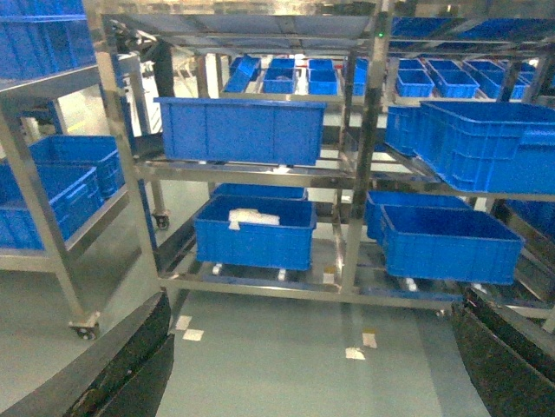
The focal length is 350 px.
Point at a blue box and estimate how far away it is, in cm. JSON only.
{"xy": [258, 245], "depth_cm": 123.2}
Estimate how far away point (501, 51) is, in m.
1.21
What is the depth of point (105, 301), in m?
1.48
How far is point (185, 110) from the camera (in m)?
0.97
